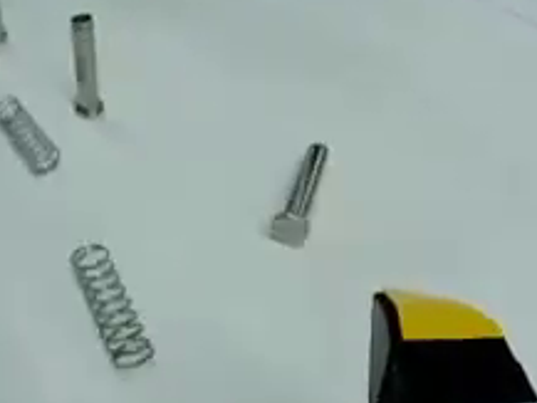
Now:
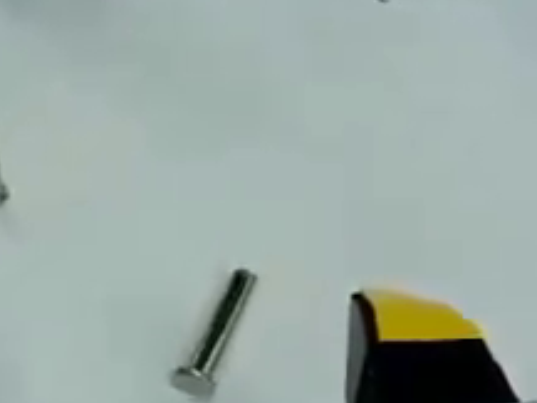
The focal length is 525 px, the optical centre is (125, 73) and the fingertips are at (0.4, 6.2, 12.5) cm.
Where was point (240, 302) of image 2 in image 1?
[318, 164]
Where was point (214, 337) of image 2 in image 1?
[302, 187]
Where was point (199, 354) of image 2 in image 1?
[290, 203]
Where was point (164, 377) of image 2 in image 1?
[259, 229]
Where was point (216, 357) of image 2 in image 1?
[307, 201]
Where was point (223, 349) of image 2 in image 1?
[312, 196]
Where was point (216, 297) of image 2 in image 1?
[295, 166]
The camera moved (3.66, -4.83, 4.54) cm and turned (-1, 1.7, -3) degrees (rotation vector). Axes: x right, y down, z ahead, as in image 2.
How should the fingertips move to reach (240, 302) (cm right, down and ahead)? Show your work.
In image 1: (318, 164)
Lens distortion: too large to triangulate
Depth ≈ 20.1 cm
Right of the camera ≈ 4.8 cm
Down from the camera ≈ 9.6 cm
Offset = (right, down, depth) − fingertips = (4.8, 9.6, 20.1) − (0.4, 6.2, 12.5) = (4.4, 3.4, 7.6) cm
Between the fingers? no
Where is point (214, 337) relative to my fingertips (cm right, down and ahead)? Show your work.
In image 1: (302, 187)
Lens distortion: too large to triangulate
Depth ≈ 18.7 cm
Right of the camera ≈ 3.5 cm
Down from the camera ≈ 10.5 cm
Offset = (right, down, depth) − fingertips = (3.5, 10.5, 18.7) − (0.4, 6.2, 12.5) = (3.1, 4.3, 6.2) cm
Between the fingers? no
